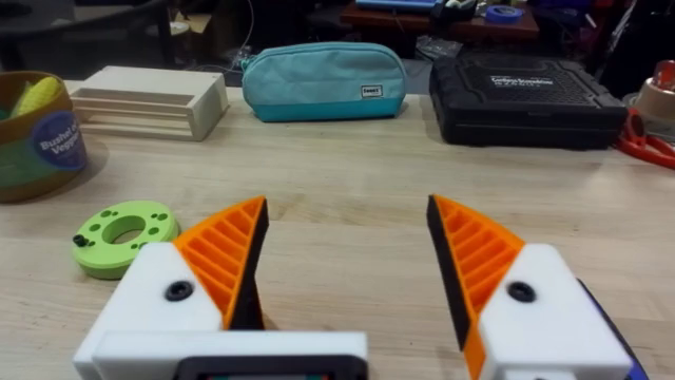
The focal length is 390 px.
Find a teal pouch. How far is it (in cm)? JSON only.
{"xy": [321, 78], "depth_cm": 54.7}
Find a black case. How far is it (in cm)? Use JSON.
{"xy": [527, 95], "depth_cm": 50.6}
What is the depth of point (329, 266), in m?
0.360
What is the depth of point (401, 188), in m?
0.450
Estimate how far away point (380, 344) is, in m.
0.301
